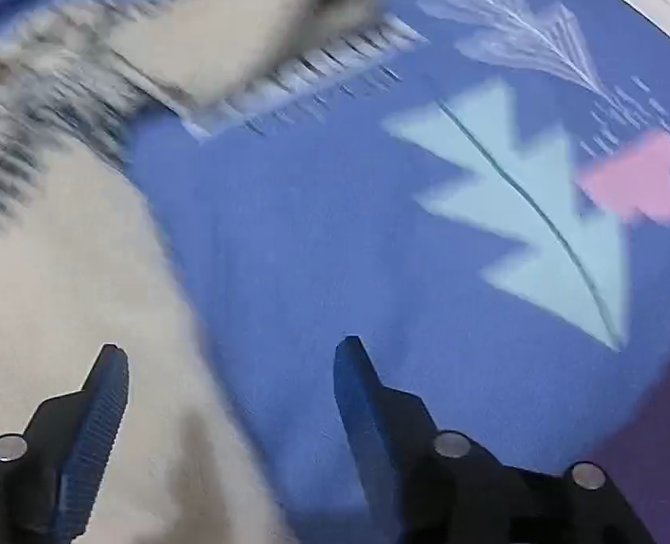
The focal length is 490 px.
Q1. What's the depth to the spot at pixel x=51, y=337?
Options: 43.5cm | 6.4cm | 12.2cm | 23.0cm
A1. 23.0cm

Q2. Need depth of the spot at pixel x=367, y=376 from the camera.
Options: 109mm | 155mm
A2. 109mm

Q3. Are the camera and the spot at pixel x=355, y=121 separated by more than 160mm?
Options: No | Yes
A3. Yes

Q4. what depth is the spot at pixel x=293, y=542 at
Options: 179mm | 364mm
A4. 179mm

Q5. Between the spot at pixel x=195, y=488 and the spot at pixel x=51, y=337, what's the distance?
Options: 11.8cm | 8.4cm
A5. 11.8cm

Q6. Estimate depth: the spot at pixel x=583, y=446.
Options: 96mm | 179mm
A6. 179mm

